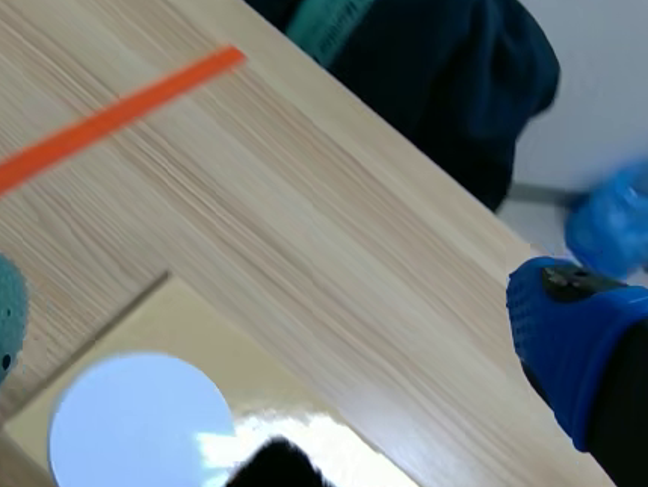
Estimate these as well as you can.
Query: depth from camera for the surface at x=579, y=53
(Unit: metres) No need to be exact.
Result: Roughly 1.38 m.
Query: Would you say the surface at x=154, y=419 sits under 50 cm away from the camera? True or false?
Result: true
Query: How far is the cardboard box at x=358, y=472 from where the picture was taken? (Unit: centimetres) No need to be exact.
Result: 25 cm, roughly.
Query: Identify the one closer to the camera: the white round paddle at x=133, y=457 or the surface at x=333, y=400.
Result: That would be the white round paddle at x=133, y=457.
